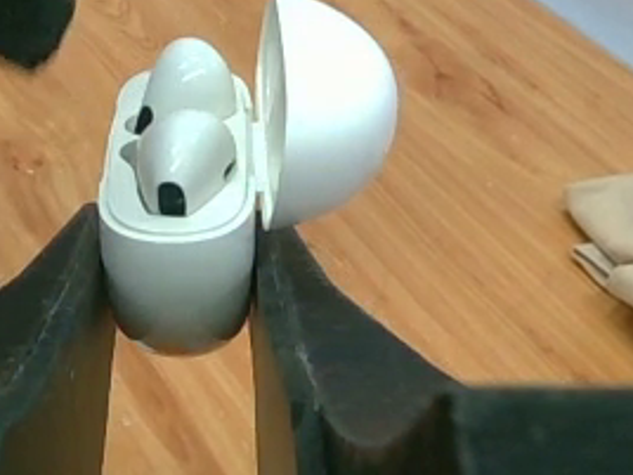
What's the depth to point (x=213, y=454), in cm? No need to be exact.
35cm.

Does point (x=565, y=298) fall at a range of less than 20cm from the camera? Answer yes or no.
No.

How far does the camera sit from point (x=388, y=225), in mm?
464mm.

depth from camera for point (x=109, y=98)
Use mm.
478mm.

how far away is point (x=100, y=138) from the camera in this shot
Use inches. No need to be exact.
18in.

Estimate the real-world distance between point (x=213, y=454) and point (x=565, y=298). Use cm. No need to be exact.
20cm.

